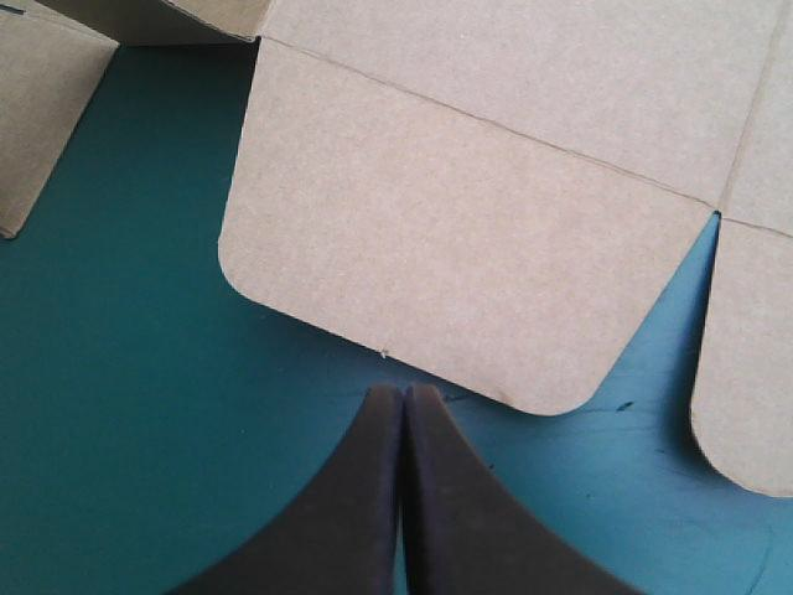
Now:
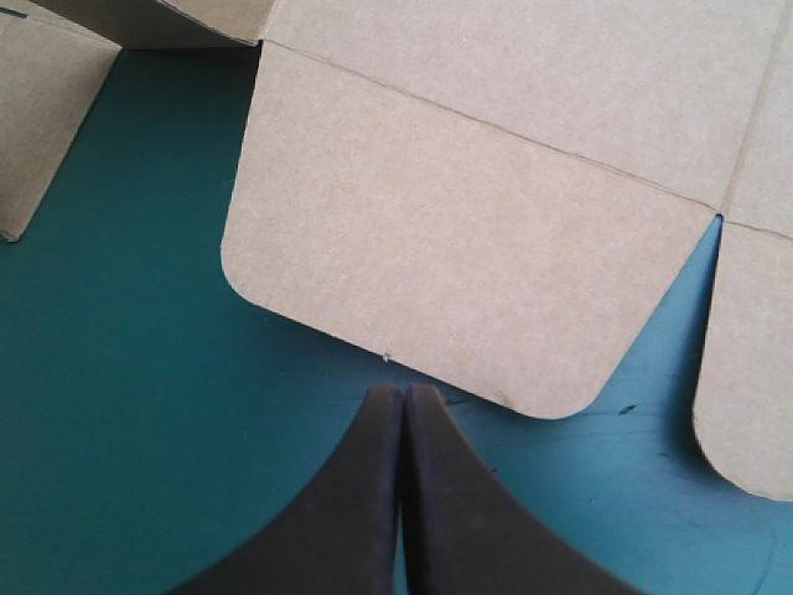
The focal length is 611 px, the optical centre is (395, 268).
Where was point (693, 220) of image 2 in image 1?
[691, 217]
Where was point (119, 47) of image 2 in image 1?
[117, 44]
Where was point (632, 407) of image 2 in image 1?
[630, 403]
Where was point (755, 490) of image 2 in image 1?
[752, 486]
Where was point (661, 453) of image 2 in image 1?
[658, 449]
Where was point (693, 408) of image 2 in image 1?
[690, 405]
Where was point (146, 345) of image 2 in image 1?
[144, 342]
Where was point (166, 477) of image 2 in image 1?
[163, 474]
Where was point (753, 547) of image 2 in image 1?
[751, 544]
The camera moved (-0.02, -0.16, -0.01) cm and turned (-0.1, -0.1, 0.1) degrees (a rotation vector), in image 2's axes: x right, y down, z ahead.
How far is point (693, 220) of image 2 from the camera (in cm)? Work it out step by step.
In image 1: (691, 217)
Lens distortion: small
Corrected for the turn = (691, 217) rotated by (0.1, 0.1, -0.1) degrees = (692, 215)
Parallax in y = 215 - 220 = -5 px, too small to triangulate
Depth ~ 22.0 cm
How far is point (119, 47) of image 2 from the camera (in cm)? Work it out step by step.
In image 1: (117, 44)
Lens distortion: small
Corrected for the turn = (117, 44) rotated by (0.1, 0.1, -0.1) degrees = (118, 43)
Parallax in y = 43 - 47 = -4 px, too small to triangulate
Depth ~ 28.7 cm
